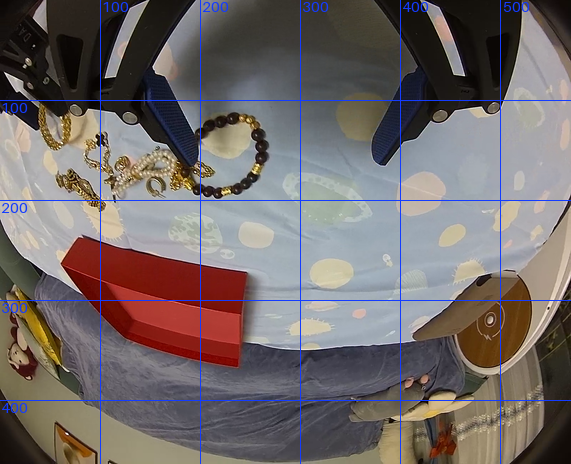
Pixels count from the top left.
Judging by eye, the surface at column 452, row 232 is 0.177 meters from the camera.
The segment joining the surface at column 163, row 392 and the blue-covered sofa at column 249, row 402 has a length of 0.455 meters.
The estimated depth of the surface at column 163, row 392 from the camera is 0.764 meters.
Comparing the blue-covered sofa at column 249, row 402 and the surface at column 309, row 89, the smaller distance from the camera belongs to the surface at column 309, row 89.
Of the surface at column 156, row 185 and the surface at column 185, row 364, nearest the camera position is the surface at column 156, row 185.
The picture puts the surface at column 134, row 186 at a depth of 0.157 meters.
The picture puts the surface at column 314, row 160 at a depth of 0.142 meters.
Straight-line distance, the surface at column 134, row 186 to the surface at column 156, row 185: 0.024 meters.
